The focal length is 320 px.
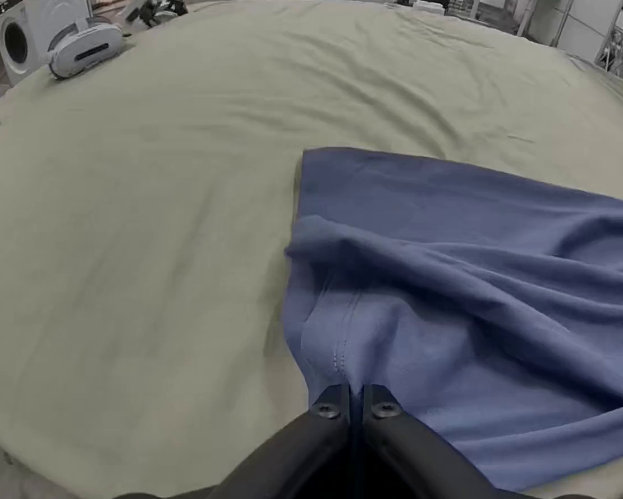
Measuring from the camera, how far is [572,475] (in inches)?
4.27

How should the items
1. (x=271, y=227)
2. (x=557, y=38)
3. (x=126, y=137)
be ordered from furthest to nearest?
(x=557, y=38) > (x=126, y=137) > (x=271, y=227)

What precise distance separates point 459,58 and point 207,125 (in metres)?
0.472

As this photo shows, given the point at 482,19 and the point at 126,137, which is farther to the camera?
the point at 482,19

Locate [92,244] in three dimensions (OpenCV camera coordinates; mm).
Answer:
(-172, -4, 214)

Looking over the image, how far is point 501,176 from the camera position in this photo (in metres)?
0.238

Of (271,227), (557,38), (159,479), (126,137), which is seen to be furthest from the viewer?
(557,38)

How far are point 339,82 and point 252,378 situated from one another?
1.155 feet

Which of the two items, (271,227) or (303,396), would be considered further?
(271,227)

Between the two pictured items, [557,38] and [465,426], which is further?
[557,38]

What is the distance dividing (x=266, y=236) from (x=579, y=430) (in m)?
0.231

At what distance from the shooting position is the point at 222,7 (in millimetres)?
743

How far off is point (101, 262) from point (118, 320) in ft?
0.176

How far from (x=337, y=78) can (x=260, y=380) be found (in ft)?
1.195

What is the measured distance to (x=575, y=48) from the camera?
1870 millimetres

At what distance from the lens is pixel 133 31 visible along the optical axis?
68.6 cm

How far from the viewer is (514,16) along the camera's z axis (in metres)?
2.996

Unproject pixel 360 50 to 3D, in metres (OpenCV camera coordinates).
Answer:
(0.070, -0.329, 0.454)

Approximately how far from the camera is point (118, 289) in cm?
19.1

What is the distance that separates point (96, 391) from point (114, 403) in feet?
0.050

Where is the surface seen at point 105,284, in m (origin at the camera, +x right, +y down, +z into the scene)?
(-0.144, 0.024, 0.193)

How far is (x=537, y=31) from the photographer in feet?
8.488

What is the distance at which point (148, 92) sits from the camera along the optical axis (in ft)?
1.216
